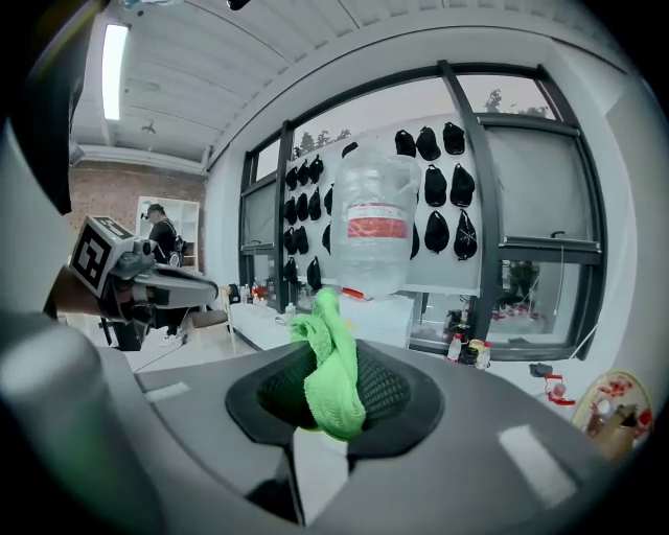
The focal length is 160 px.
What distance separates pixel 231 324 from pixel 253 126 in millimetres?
2267

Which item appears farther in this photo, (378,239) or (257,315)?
(257,315)

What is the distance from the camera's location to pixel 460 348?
25.23 inches

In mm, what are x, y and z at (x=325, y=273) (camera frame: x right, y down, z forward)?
(-94, 70, 1313)

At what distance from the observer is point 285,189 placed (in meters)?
1.48

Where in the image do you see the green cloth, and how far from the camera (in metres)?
[335, 379], 0.083 metres

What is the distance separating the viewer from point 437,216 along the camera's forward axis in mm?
823

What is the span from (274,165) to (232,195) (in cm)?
74.3

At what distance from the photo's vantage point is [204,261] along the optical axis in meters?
2.26

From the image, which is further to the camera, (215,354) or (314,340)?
(215,354)

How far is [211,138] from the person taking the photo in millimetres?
1680

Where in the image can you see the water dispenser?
[394,321]

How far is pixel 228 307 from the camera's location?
4.211 ft

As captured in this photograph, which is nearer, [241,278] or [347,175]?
[347,175]

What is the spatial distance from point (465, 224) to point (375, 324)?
79.9 centimetres

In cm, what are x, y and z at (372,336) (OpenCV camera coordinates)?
(9.6, 19.3, 39.5)

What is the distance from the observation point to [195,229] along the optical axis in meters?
2.09

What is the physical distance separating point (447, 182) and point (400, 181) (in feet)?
2.20

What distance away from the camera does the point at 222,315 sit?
131.5 centimetres
